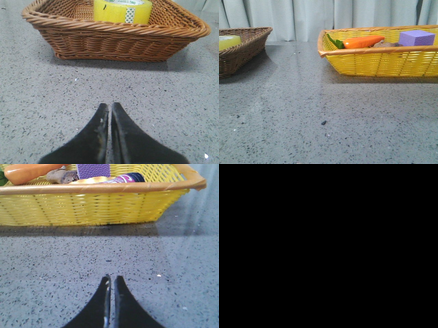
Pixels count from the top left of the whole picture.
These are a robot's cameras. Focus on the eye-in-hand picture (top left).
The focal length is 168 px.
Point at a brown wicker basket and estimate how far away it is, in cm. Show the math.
Position in the image: (116, 38)
Edges: (39, 30), (210, 30)
Size in the image = 210 - 39 = 171 px
Physical size ≈ 21.2 cm
Distance = focal length · physical size / size in the image = 168 · 21.2 / 171 = 20.8 cm
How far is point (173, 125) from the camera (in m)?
0.169
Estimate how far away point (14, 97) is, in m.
0.181
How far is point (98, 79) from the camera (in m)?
0.218
